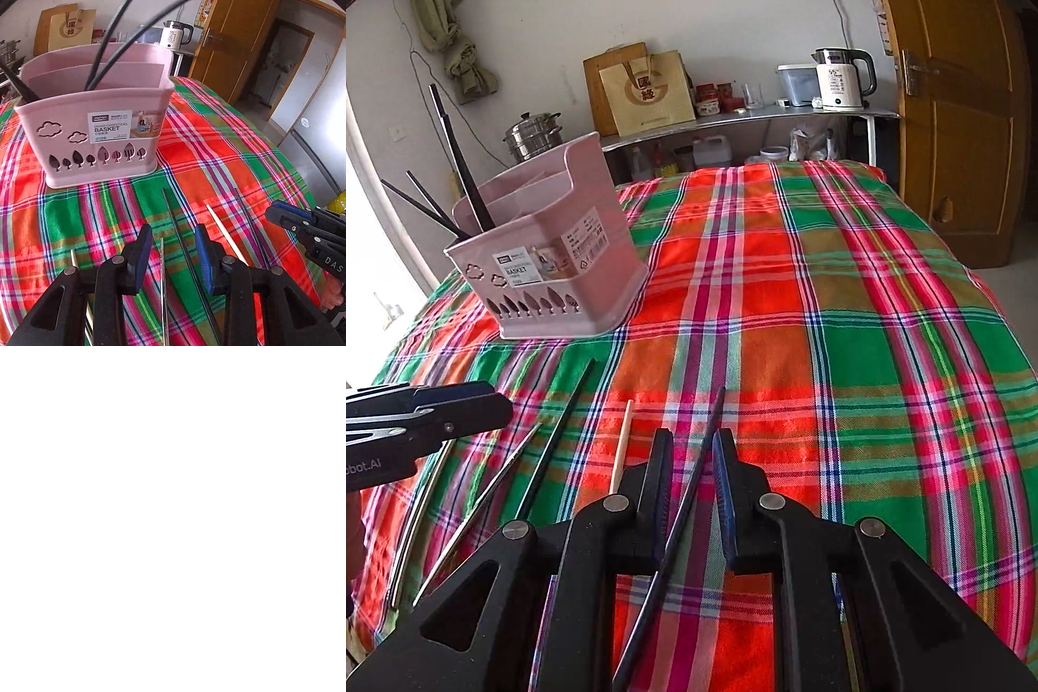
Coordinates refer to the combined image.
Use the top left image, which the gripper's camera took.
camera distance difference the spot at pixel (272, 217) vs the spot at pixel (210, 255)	0.073 meters
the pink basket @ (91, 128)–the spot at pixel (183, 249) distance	0.143 meters
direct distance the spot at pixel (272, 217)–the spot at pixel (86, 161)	0.209 meters
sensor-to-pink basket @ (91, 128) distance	0.129 meters
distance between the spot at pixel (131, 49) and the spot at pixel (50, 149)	0.146 meters
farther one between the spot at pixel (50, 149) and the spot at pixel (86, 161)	the spot at pixel (86, 161)
